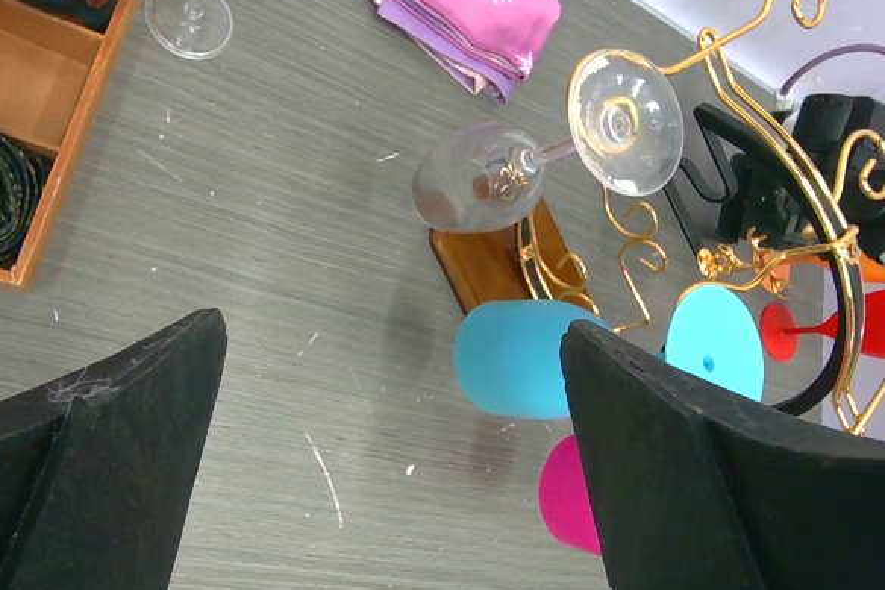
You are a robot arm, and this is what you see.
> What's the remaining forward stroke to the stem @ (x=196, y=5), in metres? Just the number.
0.369
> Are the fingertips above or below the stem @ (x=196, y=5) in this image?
below
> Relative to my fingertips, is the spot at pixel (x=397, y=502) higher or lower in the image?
lower
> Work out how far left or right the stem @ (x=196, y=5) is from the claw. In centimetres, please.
16.1 to the left
